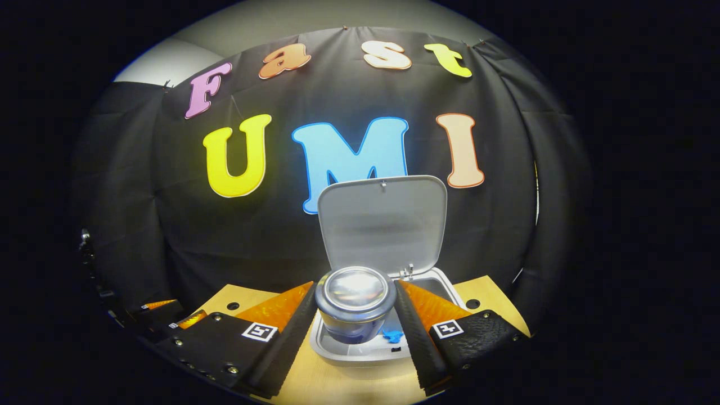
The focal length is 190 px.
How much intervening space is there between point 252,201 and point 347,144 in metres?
0.353

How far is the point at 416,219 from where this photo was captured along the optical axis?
267mm

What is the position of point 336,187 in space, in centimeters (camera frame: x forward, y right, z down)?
(24.3, -2.8, -3.0)

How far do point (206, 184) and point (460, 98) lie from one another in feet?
3.233

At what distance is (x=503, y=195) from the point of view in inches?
19.61

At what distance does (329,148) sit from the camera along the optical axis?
0.478m

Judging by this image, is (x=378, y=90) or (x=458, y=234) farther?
(x=458, y=234)

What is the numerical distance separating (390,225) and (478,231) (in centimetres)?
46.8

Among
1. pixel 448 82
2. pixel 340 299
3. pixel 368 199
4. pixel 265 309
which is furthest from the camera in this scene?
pixel 448 82

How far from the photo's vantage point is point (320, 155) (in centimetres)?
48.1

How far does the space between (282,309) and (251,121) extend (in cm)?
59.5

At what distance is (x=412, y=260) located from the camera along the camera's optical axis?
293 mm

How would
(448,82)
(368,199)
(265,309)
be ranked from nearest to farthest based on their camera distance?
(265,309), (368,199), (448,82)

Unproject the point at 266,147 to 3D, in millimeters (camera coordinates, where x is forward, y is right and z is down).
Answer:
(468, -276, -204)

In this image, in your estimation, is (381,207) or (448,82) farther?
(448,82)

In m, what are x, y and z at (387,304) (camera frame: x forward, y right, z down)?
(0.107, 0.021, 0.077)

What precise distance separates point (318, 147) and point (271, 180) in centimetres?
17.9

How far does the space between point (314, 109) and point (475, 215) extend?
0.654 metres

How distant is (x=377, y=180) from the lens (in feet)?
0.793

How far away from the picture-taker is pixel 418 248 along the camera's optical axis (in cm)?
28.6

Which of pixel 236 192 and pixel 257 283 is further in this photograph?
pixel 257 283

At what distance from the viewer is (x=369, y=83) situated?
0.446 metres

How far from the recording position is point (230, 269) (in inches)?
21.55
